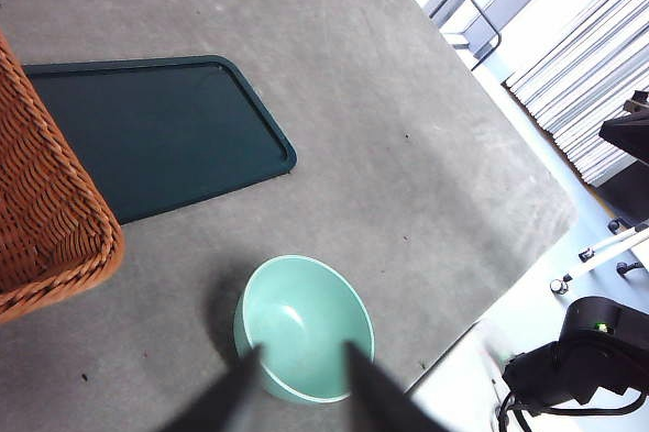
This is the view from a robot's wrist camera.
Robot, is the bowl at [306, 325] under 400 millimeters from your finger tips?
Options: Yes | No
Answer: Yes
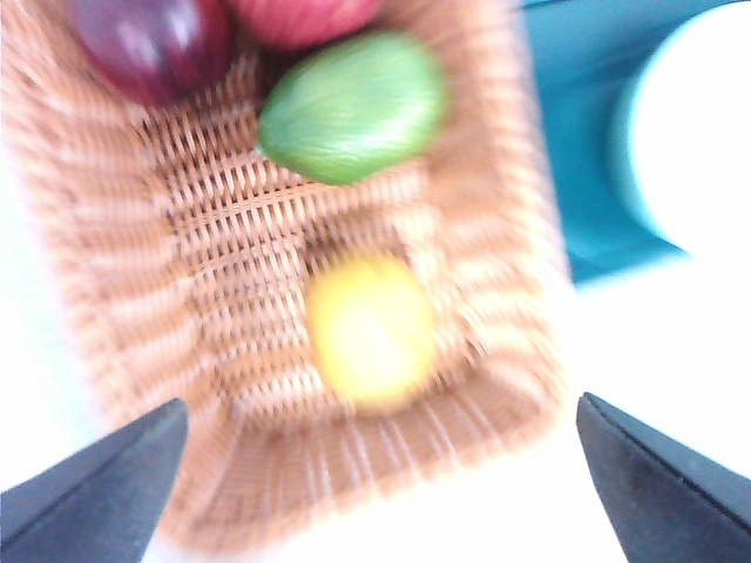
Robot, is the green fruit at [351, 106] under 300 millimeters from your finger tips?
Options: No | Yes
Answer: Yes
